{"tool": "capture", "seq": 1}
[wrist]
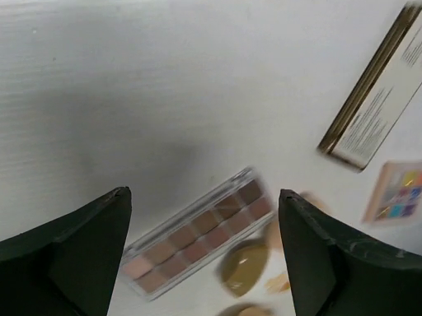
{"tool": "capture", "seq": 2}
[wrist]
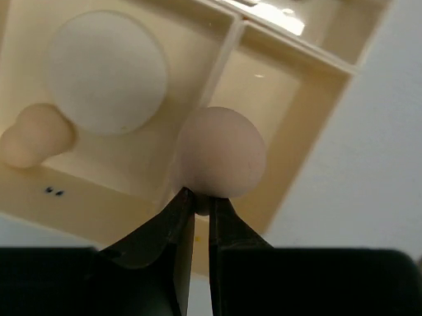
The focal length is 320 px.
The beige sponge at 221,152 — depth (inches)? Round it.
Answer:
5
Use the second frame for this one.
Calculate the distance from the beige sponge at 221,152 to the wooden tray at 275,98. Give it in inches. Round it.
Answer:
5
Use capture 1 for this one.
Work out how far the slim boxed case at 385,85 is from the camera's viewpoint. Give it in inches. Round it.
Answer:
10
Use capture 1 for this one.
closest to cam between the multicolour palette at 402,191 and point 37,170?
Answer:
point 37,170
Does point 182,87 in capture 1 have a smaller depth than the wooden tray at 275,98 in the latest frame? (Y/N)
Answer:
Y
